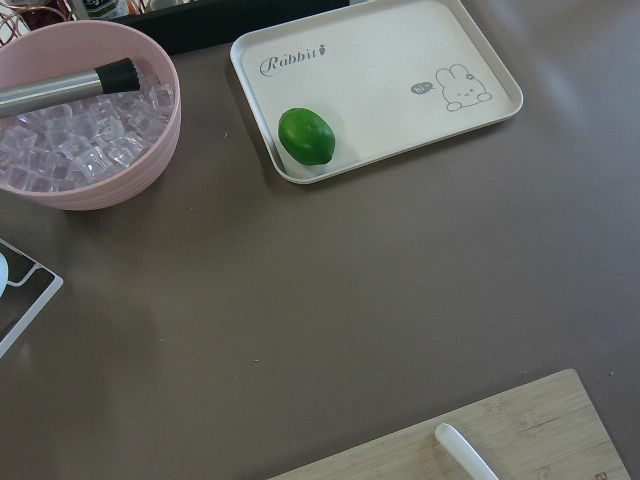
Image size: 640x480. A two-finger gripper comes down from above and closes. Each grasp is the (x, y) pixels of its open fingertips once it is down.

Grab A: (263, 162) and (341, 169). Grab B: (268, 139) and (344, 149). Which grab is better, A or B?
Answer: B

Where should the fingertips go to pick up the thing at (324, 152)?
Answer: [[270, 129], [342, 155]]

